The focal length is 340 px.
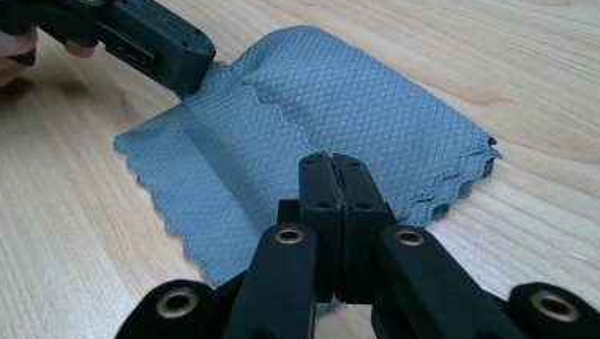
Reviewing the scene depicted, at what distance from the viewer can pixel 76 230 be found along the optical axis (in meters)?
0.143

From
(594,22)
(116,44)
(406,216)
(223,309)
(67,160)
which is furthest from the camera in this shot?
(594,22)

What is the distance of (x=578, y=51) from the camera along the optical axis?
0.175m

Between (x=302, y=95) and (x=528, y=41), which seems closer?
(x=302, y=95)

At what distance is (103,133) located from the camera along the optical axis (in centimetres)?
17.5

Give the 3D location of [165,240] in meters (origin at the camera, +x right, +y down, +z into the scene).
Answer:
(-0.053, 0.028, 0.136)

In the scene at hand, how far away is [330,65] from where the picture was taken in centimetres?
15.0

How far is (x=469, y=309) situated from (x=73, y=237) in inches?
5.86

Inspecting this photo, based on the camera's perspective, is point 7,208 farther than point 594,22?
No

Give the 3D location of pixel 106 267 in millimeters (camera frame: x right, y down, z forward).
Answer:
(-74, 38, 131)

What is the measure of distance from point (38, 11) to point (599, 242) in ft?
0.709

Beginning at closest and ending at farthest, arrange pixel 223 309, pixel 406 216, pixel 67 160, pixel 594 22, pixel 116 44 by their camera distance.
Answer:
1. pixel 223 309
2. pixel 406 216
3. pixel 116 44
4. pixel 67 160
5. pixel 594 22

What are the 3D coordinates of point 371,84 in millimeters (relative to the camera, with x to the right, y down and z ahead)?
(29, -34, 137)

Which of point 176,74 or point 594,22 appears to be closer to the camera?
point 176,74

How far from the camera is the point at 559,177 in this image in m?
0.134

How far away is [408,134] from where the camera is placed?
11.9cm

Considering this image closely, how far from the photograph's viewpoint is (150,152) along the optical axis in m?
0.162

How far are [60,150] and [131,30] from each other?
0.080 metres

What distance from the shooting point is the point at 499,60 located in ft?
0.581

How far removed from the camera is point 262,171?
0.375 feet

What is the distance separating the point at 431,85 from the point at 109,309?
17.0cm

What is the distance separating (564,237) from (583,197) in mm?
20

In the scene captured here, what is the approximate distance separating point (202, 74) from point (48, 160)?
0.306ft
